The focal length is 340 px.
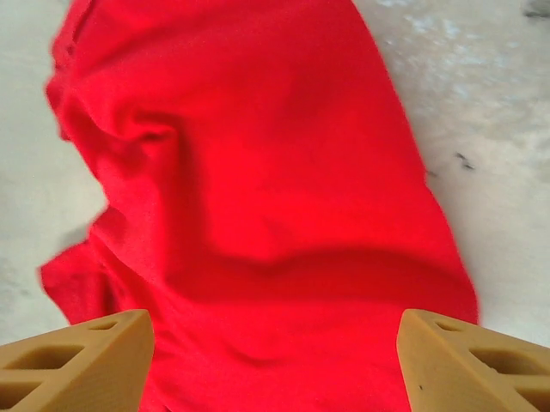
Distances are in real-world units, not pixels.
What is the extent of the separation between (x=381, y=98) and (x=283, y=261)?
0.302 feet

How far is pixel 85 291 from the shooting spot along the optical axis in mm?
318

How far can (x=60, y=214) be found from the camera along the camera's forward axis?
347 millimetres

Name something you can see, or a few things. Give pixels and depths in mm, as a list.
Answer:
- red cloth (258, 189): 169 mm

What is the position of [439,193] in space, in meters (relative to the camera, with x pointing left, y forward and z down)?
(-0.089, 0.179, -0.006)

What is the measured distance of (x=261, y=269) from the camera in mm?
176

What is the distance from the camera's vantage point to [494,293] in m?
0.173

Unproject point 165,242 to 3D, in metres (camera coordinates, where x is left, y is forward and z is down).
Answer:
(0.056, 0.177, 0.020)

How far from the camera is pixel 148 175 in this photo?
0.178 metres

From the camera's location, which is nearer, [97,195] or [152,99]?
[152,99]

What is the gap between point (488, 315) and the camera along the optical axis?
176 mm

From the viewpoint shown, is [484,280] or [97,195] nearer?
[484,280]

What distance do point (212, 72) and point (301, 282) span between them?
11.3 centimetres

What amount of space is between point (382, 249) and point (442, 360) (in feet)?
0.310

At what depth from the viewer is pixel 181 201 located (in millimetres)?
180

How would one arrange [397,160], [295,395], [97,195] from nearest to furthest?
[397,160] → [295,395] → [97,195]

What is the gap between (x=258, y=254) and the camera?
0.571 feet
